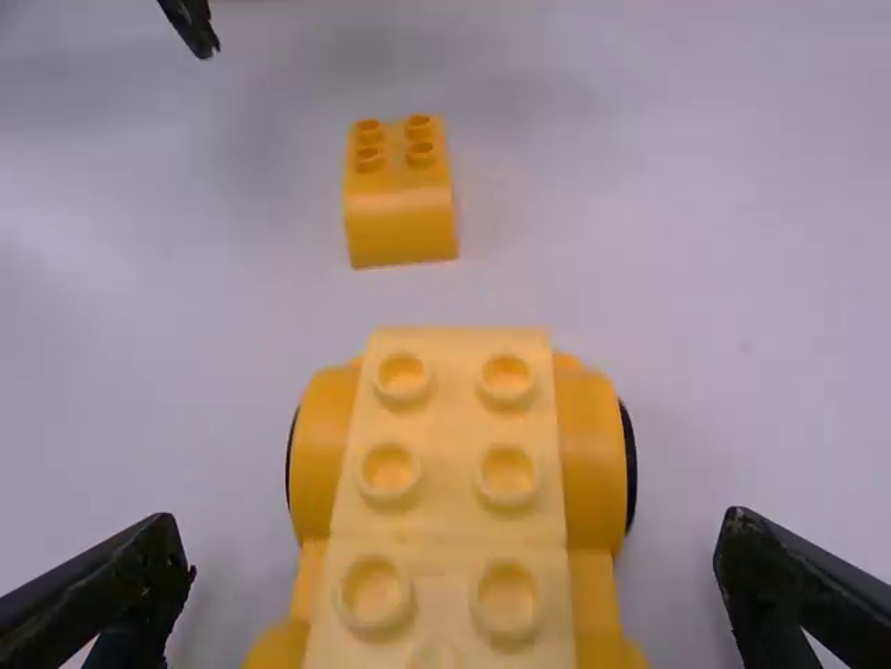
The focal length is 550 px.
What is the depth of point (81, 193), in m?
0.208
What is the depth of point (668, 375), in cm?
13.5
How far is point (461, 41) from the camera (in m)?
0.272
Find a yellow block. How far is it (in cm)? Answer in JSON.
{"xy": [400, 605], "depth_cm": 6.4}
